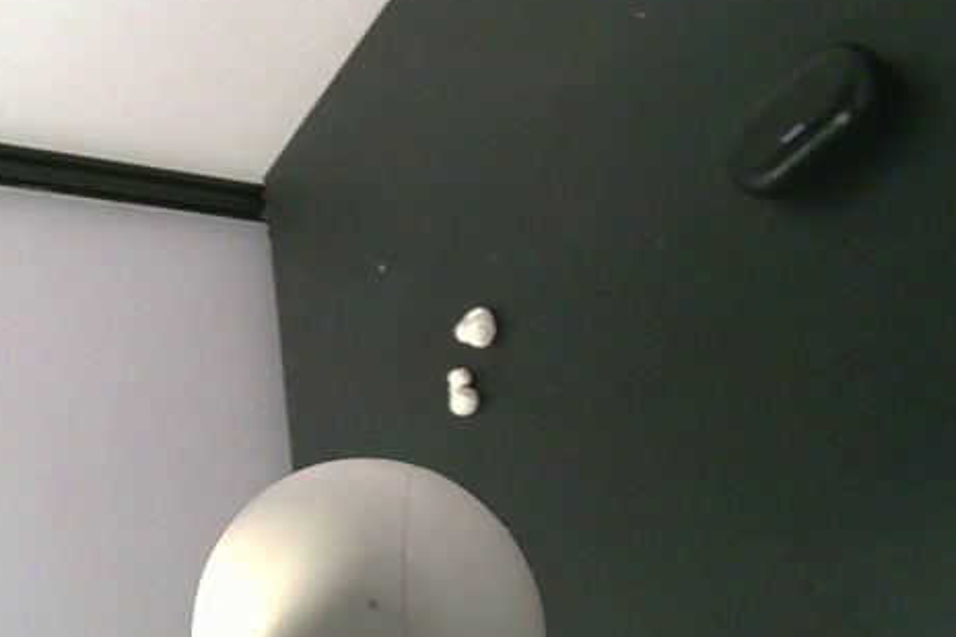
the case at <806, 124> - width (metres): 0.04
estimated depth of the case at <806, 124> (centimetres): 32
